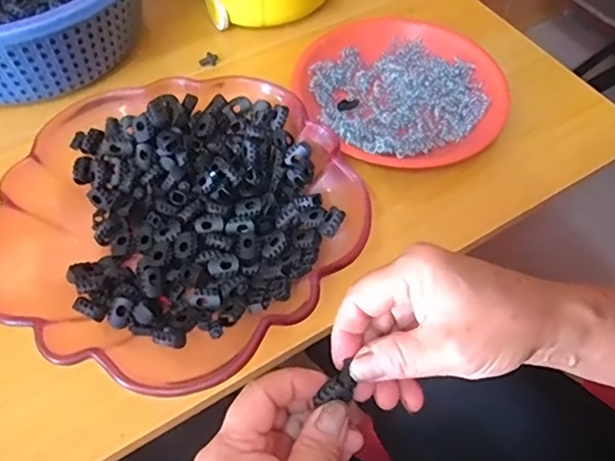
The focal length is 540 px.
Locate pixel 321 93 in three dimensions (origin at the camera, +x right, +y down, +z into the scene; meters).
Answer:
(0.014, -0.129, 0.500)

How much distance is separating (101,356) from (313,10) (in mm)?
427

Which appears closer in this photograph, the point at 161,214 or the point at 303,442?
the point at 303,442

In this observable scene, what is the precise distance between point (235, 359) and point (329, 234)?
11.4cm

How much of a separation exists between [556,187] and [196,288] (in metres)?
0.304

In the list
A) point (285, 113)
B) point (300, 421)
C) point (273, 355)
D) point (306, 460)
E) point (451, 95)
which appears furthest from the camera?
point (451, 95)

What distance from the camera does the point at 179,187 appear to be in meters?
0.418

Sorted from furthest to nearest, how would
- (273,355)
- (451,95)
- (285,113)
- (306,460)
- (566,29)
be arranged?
(566,29) → (451,95) → (285,113) → (273,355) → (306,460)

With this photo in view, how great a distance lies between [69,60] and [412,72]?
31.3 cm

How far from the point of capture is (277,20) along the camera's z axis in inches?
22.04

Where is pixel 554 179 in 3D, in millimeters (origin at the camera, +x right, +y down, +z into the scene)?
(213, -44, 453)

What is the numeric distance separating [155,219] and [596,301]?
1.003ft

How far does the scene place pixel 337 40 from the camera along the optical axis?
533 millimetres

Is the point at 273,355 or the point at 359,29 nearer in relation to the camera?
the point at 273,355

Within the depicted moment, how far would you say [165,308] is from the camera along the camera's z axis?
0.388 metres

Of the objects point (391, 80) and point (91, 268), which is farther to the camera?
point (391, 80)

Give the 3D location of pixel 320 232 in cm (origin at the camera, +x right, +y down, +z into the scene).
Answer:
(1.0, 0.1, 38.8)

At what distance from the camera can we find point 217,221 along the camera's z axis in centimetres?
40.7

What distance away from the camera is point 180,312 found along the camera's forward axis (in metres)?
0.381

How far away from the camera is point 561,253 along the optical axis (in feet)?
3.033

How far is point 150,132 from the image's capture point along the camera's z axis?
1.394ft

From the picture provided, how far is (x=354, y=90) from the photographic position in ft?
1.669

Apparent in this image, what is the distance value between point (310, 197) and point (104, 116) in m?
0.180
